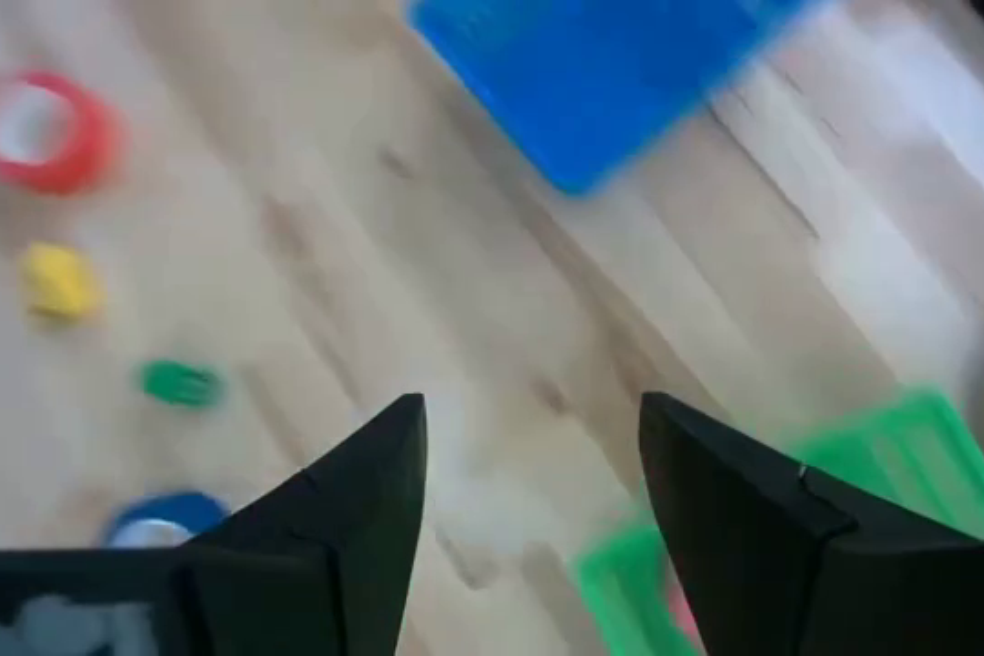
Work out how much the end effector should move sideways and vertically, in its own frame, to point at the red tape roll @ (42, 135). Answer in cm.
Left by 26.6 cm; up by 4.0 cm

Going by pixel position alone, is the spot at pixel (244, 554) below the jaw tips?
Yes

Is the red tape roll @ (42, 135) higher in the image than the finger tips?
Yes

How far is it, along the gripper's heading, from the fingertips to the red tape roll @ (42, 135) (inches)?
10.0 in

